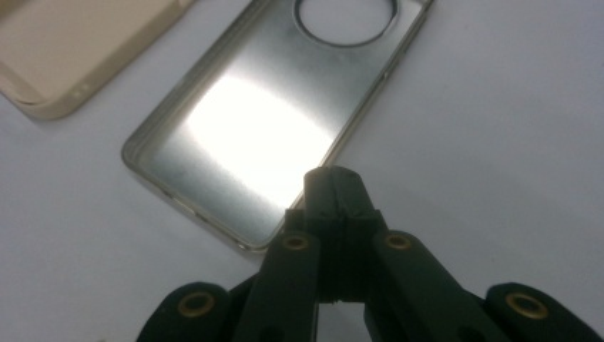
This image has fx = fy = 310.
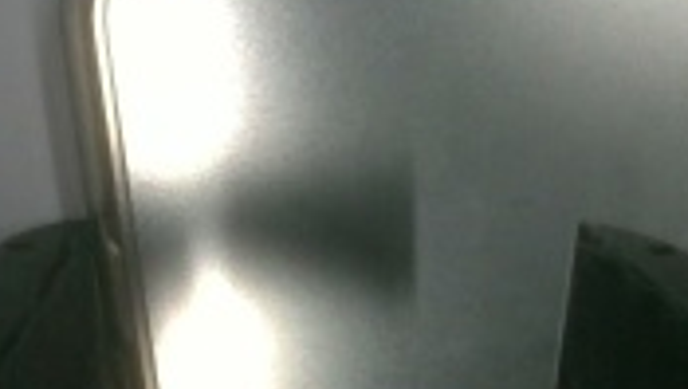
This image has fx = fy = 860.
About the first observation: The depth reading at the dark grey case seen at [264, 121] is 14.3cm.
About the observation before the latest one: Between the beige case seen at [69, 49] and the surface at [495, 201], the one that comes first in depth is the surface at [495, 201].
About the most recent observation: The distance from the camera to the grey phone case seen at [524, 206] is 13.7cm.
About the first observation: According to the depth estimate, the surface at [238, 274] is 12.1cm from the camera.
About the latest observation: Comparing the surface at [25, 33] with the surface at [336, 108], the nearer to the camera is the surface at [25, 33].
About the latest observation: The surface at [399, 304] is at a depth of 12.8cm.
